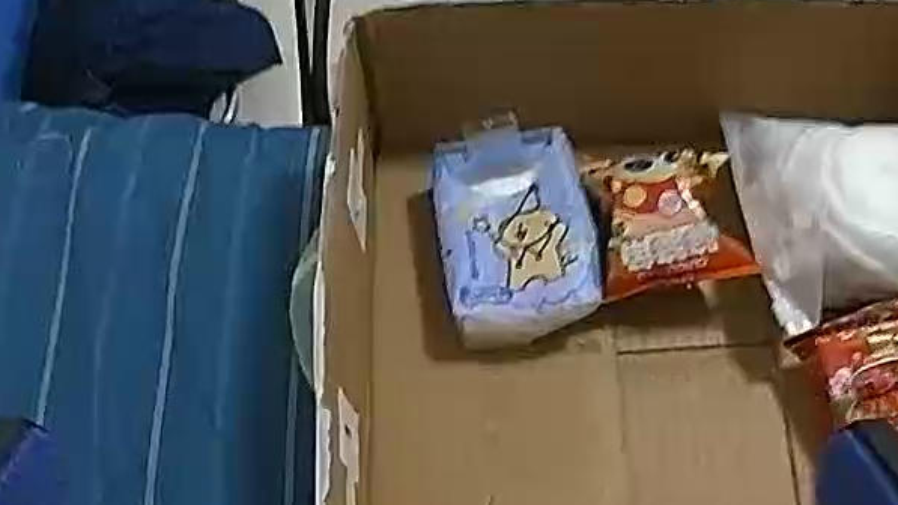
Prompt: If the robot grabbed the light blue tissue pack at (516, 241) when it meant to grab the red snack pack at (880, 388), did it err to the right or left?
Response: left

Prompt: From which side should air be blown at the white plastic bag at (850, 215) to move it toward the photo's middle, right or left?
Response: right

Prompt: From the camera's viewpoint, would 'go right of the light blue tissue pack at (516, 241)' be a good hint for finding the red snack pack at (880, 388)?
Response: yes

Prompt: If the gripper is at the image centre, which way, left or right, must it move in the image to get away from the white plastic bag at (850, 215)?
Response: left

